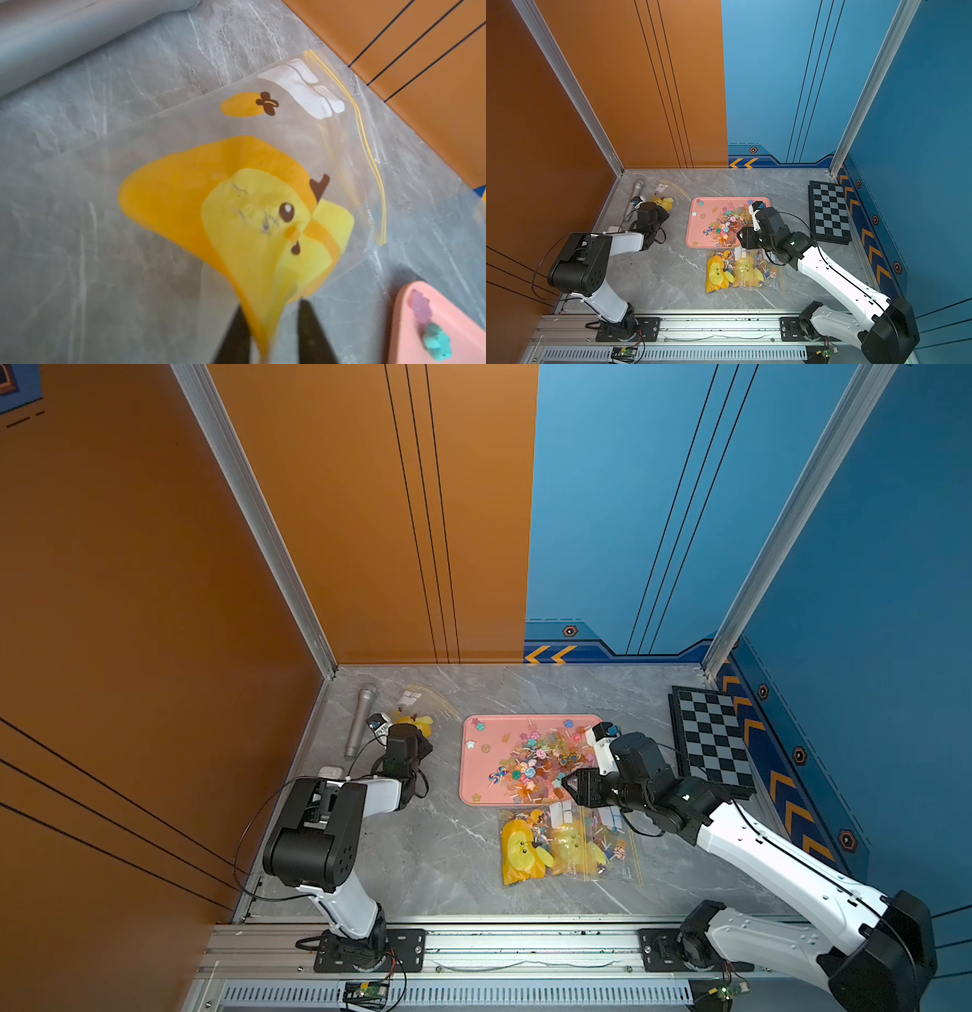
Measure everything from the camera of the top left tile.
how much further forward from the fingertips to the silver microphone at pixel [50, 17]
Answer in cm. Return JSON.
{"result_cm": 9.1}
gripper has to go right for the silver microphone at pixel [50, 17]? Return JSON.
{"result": false}
